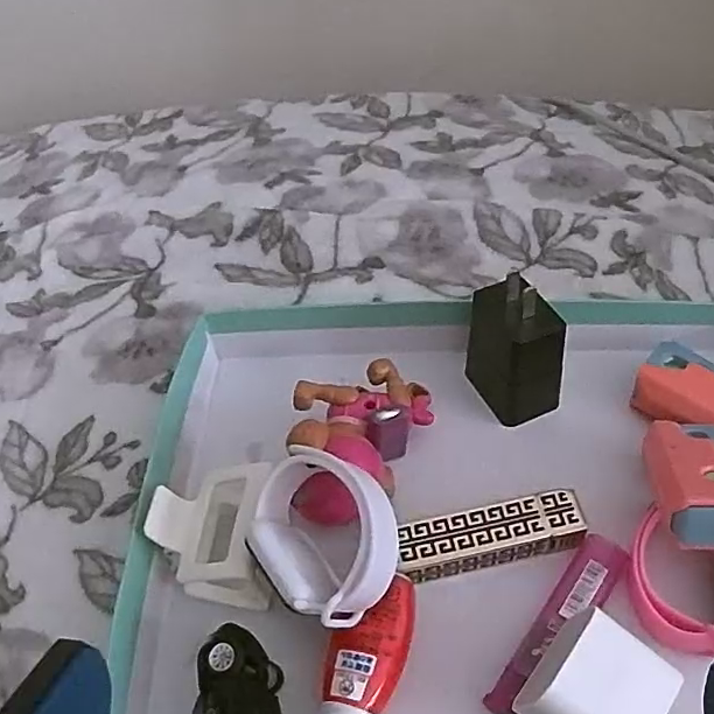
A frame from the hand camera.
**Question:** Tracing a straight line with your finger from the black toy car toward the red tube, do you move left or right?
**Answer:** right

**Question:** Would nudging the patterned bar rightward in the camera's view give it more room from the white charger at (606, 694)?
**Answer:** no

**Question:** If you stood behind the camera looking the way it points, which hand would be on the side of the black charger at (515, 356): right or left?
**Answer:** right

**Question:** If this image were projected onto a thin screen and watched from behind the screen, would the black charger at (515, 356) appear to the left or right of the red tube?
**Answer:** left

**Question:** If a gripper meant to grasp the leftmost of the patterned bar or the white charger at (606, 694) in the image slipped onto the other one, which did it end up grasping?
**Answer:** the white charger

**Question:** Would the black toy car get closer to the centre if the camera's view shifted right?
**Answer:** no

